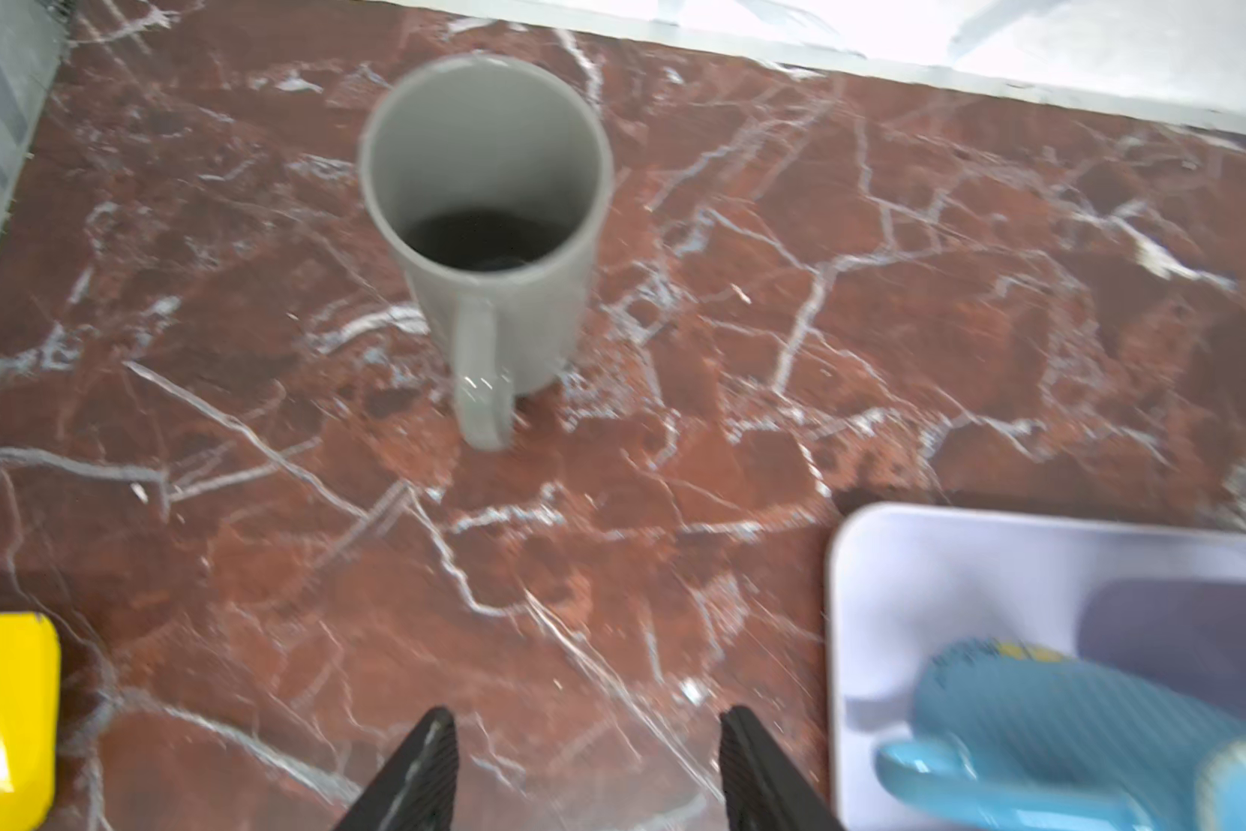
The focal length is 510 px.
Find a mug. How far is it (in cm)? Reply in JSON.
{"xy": [484, 167], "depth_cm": 20.9}
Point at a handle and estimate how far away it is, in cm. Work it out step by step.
Location: (484, 383)
Edge pixels: (479, 298), (486, 450)
Size in the image = sqrt((486 - 479)**2 + (450 - 298)**2) = 152 px
Physical size ~ 5.2 cm
Distance = focal length * physical size / size in the image = 510 * 5.2 / 152 = 17.4 cm
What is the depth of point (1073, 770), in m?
0.177
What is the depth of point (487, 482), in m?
0.258
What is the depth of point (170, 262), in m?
0.266
